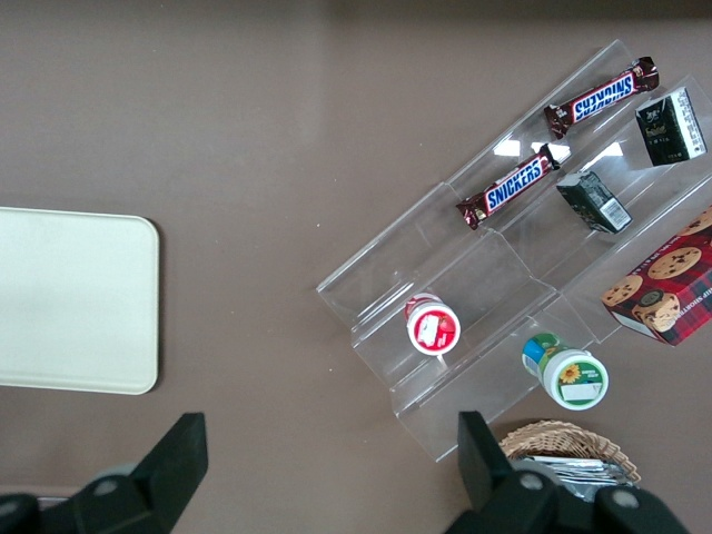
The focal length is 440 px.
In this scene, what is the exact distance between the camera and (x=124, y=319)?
63.2cm

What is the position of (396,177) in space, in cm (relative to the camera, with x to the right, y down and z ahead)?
(4.5, -11.6, 59.5)

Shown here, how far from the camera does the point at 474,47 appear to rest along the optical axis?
571 millimetres

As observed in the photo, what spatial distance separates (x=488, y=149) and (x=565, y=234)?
0.153 metres

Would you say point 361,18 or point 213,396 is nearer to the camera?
point 361,18

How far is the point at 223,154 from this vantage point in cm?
59.9

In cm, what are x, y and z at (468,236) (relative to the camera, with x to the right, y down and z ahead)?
(14.3, -3.7, 59.7)

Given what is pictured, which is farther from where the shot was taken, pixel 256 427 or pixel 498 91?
pixel 256 427

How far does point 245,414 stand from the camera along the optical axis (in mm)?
645

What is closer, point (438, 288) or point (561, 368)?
point (561, 368)

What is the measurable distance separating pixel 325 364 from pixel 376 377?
0.075 meters

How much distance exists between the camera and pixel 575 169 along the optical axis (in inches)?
21.69

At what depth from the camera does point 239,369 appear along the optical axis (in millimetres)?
636

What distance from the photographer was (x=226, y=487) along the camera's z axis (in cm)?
66.1

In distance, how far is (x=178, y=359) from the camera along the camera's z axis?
25.11 inches

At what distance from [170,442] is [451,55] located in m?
0.578

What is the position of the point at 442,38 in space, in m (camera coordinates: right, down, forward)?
(0.102, -0.290, 0.571)

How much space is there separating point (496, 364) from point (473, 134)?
0.975 feet

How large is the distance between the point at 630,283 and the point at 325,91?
429mm

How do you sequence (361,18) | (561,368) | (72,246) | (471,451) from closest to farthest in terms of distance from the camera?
(471,451), (561,368), (361,18), (72,246)

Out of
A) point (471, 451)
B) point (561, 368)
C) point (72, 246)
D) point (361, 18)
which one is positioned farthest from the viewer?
point (72, 246)

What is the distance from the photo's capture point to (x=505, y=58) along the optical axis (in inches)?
22.51

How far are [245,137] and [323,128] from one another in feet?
0.348
